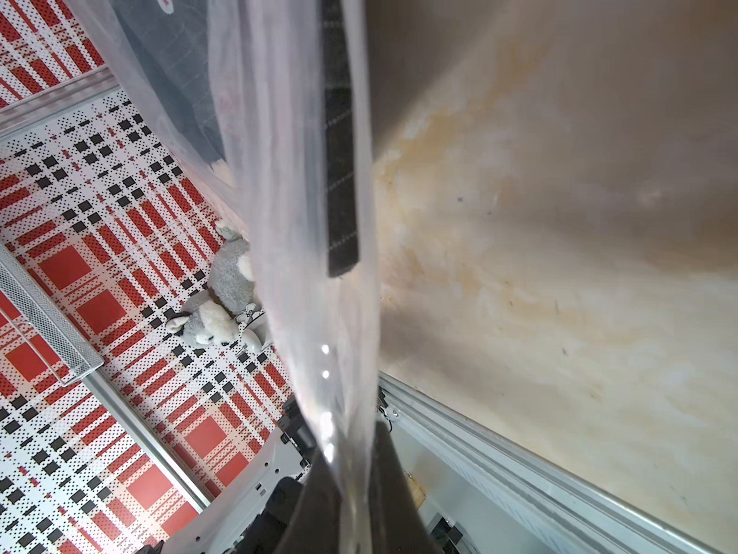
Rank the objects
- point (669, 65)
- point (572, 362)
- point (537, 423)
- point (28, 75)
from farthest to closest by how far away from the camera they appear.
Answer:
1. point (28, 75)
2. point (537, 423)
3. point (572, 362)
4. point (669, 65)

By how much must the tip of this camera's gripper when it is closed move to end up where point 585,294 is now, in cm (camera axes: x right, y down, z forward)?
(7.6, -4.4, 1.2)

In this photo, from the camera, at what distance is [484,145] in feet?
0.334

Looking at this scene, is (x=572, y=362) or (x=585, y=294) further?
(x=572, y=362)

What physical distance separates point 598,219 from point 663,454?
94 millimetres

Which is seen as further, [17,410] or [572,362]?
[17,410]

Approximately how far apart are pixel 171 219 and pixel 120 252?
0.417 ft

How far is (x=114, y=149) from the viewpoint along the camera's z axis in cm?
67.1

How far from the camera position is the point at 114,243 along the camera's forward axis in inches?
26.19

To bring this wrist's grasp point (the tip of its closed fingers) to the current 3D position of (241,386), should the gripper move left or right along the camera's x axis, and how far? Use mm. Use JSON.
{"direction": "left", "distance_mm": 321}

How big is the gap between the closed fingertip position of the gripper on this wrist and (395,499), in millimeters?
34

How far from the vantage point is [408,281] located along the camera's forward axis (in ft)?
0.636

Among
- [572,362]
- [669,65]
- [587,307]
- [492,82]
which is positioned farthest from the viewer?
[572,362]

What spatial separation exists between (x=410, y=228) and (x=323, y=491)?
0.385 ft

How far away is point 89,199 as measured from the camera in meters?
0.649

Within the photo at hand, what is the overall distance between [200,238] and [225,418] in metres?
0.420

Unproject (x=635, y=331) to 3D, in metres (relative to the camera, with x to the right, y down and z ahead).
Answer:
(0.082, 0.016, 0.102)

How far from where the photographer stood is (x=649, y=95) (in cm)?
6.8

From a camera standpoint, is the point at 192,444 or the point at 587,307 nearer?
the point at 587,307

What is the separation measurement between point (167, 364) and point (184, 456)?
207 millimetres

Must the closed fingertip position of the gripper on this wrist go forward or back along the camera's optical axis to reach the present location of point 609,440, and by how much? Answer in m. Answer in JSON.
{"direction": "forward", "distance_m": 0.045}

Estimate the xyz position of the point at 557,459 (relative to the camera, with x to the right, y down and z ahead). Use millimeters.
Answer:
(106, 96, 184)

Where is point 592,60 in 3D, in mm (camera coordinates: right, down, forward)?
(49, -45, 72)

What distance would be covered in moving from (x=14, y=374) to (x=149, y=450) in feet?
0.978

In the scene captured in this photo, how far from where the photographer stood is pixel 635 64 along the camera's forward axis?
67 millimetres

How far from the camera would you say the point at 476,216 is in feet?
0.403

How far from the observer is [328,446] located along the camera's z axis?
0.274 ft
